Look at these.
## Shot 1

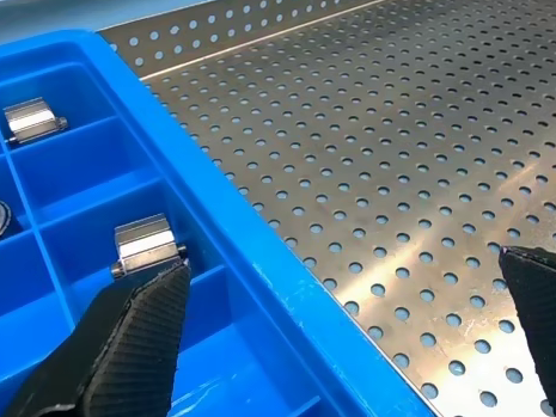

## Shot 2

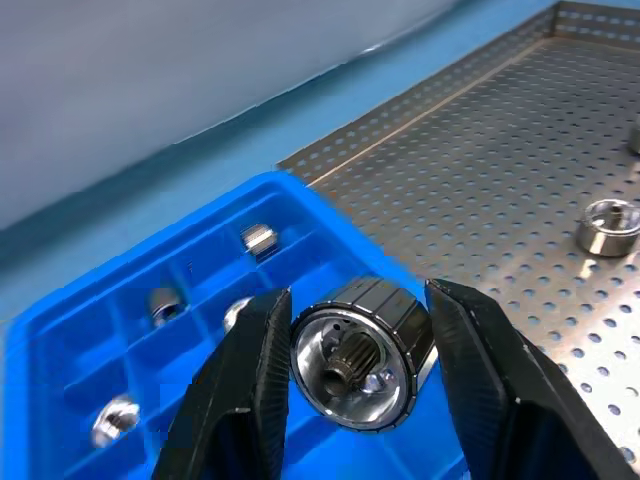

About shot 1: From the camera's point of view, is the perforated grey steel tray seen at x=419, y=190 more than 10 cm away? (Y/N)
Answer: Y
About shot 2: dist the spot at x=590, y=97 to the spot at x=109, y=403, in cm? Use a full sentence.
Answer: The actual distance between the spot at x=590, y=97 and the spot at x=109, y=403 is close to 55.1 cm.
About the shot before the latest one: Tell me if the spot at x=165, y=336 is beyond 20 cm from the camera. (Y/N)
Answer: N
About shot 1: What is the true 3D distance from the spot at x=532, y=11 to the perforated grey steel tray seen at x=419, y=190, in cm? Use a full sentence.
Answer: Measured point to point, the spot at x=532, y=11 and the perforated grey steel tray seen at x=419, y=190 are 30.5 cm apart.
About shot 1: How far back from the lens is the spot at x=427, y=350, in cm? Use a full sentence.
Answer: The spot at x=427, y=350 lies at roughly 21.1 cm from the camera.
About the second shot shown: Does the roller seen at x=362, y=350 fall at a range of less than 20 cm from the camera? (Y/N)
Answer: Y
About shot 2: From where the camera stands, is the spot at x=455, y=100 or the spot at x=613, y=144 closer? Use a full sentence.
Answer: Checking the spot at x=455, y=100 against the spot at x=613, y=144, the one with less depth is the spot at x=613, y=144.
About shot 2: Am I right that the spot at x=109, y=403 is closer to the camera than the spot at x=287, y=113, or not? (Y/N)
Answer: Y
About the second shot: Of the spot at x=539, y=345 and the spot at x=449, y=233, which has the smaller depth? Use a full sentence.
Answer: The spot at x=539, y=345 and the spot at x=449, y=233 differ in depth, and the closer of them is the spot at x=539, y=345.
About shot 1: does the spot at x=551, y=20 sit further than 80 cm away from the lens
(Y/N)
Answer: N
